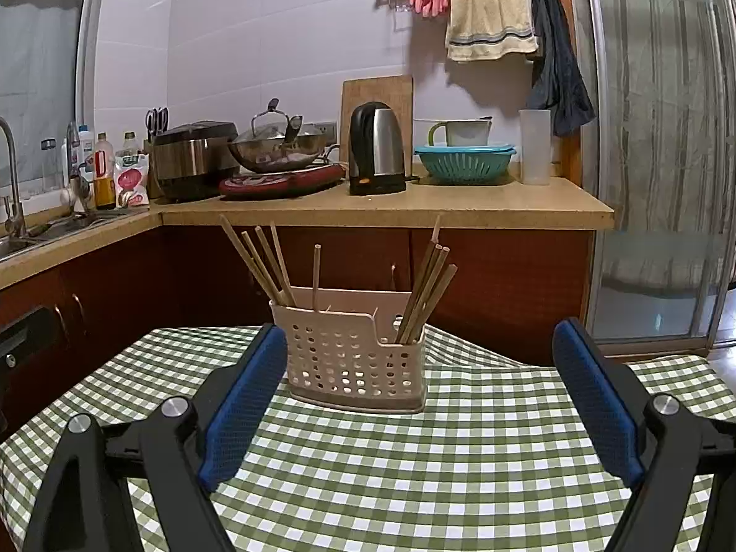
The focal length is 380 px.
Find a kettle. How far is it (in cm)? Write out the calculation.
Location: (376, 156)
Edge pixels: (349, 148), (403, 146)
Span in pixels = √((403 − 349)² + (148 − 146)²) = 54 px
Physical span ≈ 13.7 cm
Depth = focal length × physical span / span in pixels = 380 × 13.7 / 54 = 96.4 cm
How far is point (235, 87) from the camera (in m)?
1.386
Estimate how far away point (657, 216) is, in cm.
143.0
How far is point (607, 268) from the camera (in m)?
1.526
